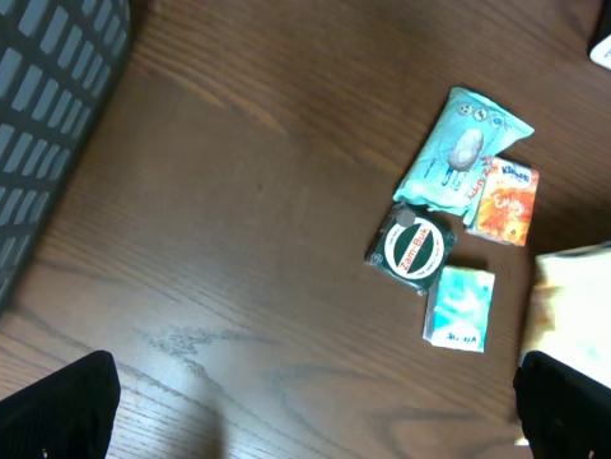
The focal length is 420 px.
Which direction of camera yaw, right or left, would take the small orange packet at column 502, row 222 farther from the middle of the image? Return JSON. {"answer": "left"}
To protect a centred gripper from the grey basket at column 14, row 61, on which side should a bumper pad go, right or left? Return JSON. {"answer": "left"}
